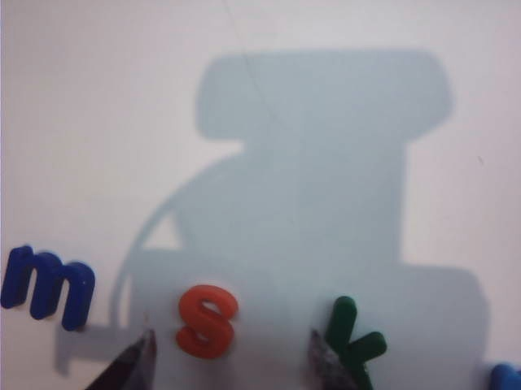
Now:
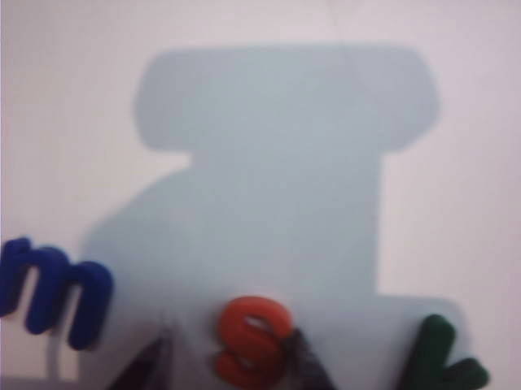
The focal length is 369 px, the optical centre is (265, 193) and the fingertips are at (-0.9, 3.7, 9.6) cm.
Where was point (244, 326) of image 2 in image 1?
[200, 308]
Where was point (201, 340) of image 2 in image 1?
[165, 319]
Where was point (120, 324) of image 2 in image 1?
[101, 311]
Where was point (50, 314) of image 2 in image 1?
[49, 305]
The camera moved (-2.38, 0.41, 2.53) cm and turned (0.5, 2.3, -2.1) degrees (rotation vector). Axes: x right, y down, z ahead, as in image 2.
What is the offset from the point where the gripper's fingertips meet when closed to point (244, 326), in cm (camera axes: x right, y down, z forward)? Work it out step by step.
Same point in image 1: (200, 308)
Lens distortion: small
Corrected for the turn = (200, 308) rotated by (-0.5, -2.3, 2.1) degrees = (180, 310)
Parallax in x = 180 - 244 = -64 px
Pixels from centre = 180 - 265 = -85 px
Depth = (focal length * move right - pixels from centre * move ahead) / parallax = (369 * (-2.38) - (-85) * 2.53) / (-64) = (-878.22 - (-215.05)) / (-64) = -663.17 / (-64) = 10.4 cm
Right of the camera = (x - centre x) * depth / focal length = (244 - 265) * 10.4 / 369 = -0.6 cm
Down from the camera = (y - centre y) * depth / focal length = (326 - 193) * 10.4 / 369 = 3.7 cm
From the fingertips = (right, down, depth) - fingertips = (-0.6, 3.7, 10.4) - (-0.9, 3.7, 9.6) = (0.3, 0.0, 0.8) cm
Is that point where the fingertips would close? maybe
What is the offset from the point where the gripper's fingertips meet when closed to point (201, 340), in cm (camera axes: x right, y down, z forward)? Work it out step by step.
Same point in image 1: (165, 319)
Lens distortion: small
Corrected for the turn = (165, 319) rotated by (-0.5, -2.3, 2.1) degrees = (144, 320)
Parallax in x = 144 - 201 = -57 px
Pixels from centre = 144 - 265 = -121 px
Depth = (focal length * move right - pixels from centre * move ahead) / parallax = (369 * (-2.38) - (-121) * 2.53) / (-57) = (-878.22 - (-306.13)) / (-57) = -572.09 / (-57) = 10.0 cm
Right of the camera = (x - centre x) * depth / focal length = (201 - 265) * 10.0 / 369 = -1.7 cm
Down from the camera = (y - centre y) * depth / focal length = (340 - 193) * 10.0 / 369 = 4.0 cm
From the fingertips = (right, down, depth) - fingertips = (-1.7, 4.0, 10.0) - (-0.9, 3.7, 9.6) = (-0.8, 0.3, 0.4) cm
Is that point where the fingertips would close? yes
